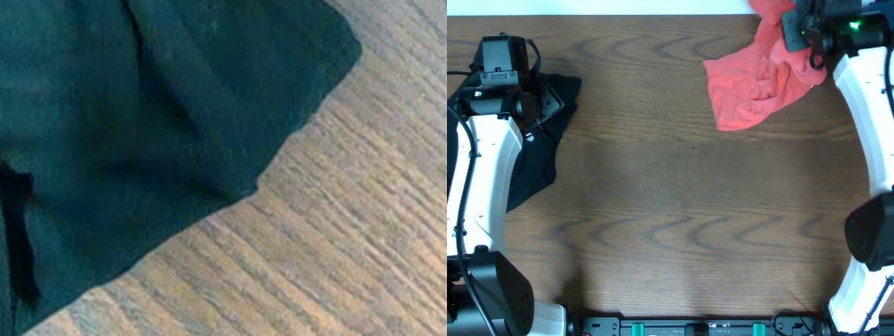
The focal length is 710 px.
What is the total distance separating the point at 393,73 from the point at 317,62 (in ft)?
0.13

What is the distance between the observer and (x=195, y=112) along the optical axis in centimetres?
26.8

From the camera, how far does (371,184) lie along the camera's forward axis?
308 millimetres

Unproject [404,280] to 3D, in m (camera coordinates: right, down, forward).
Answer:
(0.072, 0.047, 0.308)

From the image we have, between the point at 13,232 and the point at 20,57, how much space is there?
0.217 ft

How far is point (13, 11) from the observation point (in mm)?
263

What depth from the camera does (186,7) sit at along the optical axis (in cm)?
28.2

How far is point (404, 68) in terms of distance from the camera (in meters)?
0.32

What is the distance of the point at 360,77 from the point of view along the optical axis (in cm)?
31.3

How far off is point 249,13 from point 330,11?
3.5cm

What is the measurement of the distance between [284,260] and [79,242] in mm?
85

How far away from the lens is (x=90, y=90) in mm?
264

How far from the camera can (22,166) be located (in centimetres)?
25.4

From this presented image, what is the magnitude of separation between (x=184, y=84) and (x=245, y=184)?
0.145 ft

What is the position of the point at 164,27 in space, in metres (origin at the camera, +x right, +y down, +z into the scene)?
(-0.023, -0.052, 0.269)

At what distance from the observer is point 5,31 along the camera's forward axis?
0.26m

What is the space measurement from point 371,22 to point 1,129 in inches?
6.33

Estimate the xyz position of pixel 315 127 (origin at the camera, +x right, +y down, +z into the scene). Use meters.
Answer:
(0.035, -0.016, 0.303)
